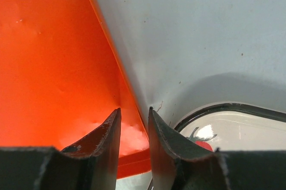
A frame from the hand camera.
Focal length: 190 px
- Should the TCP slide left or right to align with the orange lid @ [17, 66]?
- Left.
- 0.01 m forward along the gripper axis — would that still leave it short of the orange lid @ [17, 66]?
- Yep.
